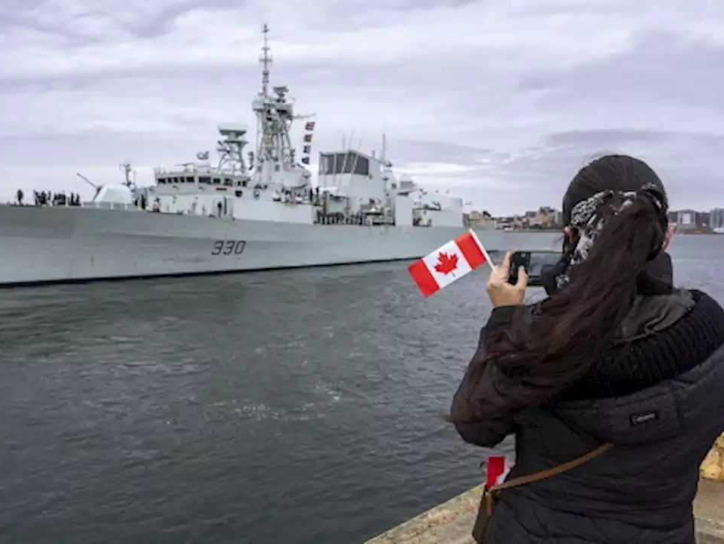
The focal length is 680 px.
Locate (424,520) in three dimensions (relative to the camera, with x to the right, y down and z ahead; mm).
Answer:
(344, 1386, 3855)

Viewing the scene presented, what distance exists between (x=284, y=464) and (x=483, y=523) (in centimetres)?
607

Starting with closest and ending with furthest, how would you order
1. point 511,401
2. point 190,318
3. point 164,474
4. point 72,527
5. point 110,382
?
1. point 511,401
2. point 72,527
3. point 164,474
4. point 110,382
5. point 190,318

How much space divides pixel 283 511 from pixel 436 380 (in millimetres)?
5834

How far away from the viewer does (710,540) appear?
3170 millimetres

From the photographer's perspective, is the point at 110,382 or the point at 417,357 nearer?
the point at 110,382

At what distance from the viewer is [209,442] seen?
27.2 feet

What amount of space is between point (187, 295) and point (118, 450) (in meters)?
16.3

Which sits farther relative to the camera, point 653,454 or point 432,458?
point 432,458

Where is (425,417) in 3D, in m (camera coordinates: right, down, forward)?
(0.87, 2.01, 9.50)

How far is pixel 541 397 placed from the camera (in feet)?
4.71

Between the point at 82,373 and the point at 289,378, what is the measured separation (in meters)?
3.76

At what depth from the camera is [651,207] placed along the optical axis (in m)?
1.45

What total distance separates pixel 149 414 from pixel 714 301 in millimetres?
8872

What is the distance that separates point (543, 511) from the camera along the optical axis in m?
1.60

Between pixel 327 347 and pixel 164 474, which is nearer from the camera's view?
pixel 164 474

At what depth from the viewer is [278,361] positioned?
13244 millimetres

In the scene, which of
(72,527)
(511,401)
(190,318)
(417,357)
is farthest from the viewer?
(190,318)

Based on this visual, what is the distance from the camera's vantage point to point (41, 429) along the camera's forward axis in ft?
28.8

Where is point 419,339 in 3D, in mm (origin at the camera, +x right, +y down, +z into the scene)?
(1338, 1589, 16163)

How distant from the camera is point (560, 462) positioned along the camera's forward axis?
5.07ft

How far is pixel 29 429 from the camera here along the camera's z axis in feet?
28.7

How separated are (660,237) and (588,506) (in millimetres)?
609
